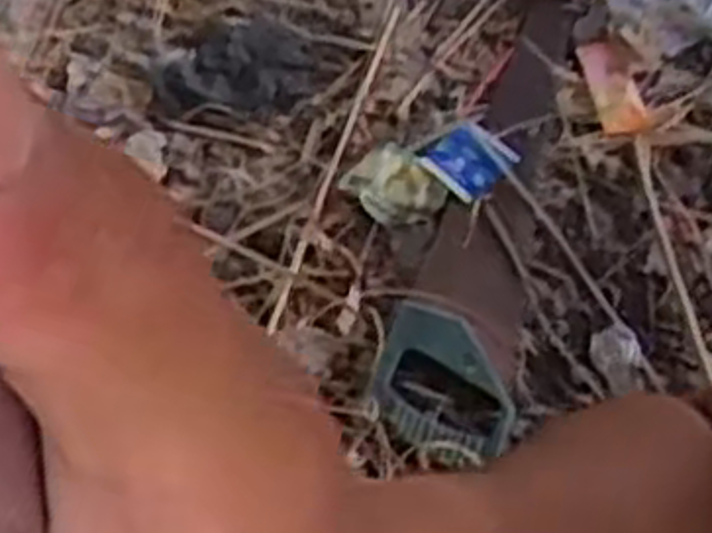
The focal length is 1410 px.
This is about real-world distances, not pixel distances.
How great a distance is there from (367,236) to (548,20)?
0.836 ft

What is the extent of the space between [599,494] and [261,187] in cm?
77.3

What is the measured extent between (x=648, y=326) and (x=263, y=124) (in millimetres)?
330

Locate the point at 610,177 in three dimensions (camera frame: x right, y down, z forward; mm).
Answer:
(190, -67, 1046)

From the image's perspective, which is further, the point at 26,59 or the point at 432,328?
the point at 26,59

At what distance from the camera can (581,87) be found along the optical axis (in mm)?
1083

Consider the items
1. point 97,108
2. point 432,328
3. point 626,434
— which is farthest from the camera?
point 97,108

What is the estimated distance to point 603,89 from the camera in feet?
3.54

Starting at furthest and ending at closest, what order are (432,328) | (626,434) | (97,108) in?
(97,108)
(432,328)
(626,434)

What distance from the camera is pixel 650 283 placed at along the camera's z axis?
100.7 cm

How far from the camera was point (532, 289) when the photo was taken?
1.02 metres

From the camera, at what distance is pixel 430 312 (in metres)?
0.98

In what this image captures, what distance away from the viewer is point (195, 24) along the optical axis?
1140mm

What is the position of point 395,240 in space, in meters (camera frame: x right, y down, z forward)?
(0.029, -0.019, 1.031)

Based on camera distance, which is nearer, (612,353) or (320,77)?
(612,353)

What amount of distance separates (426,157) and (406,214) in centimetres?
5.2

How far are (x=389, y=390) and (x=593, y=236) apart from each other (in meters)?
0.20

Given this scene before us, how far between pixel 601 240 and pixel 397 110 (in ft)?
0.63

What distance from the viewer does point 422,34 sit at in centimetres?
113.2

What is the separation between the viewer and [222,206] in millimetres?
1052

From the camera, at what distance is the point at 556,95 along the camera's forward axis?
42.77 inches

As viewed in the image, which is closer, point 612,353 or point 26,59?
point 612,353

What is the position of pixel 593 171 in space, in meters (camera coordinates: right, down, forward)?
(0.178, -0.071, 1.051)
